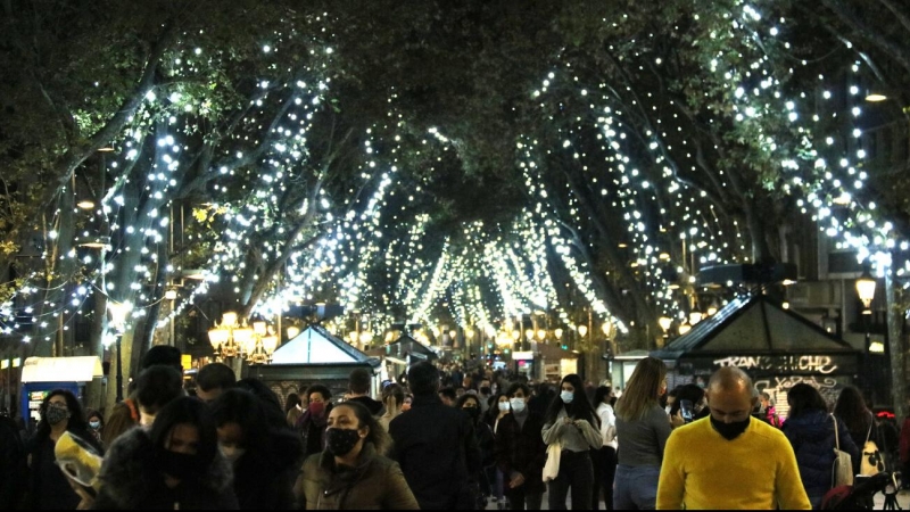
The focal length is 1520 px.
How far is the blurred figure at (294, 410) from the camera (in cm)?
1659.4
